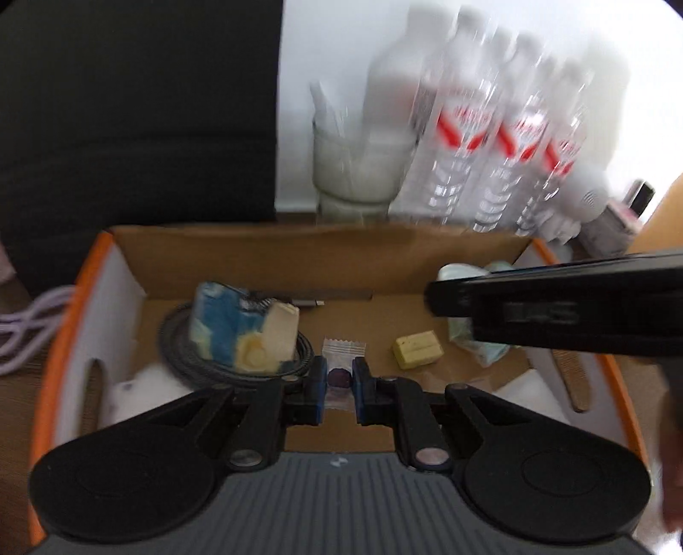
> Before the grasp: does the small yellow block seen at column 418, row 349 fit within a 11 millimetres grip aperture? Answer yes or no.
no
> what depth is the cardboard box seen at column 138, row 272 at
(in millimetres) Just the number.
188
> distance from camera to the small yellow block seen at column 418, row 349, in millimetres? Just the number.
206
